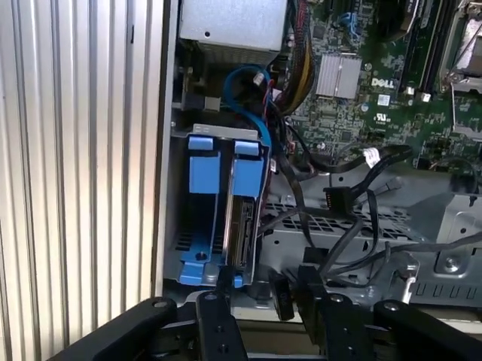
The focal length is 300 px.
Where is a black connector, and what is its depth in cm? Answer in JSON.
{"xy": [339, 195], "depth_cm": 16.0}
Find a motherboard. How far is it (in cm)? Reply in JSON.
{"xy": [387, 103], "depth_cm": 33.5}
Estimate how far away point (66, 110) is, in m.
0.34
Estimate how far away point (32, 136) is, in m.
0.35
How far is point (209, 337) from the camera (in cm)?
8.2
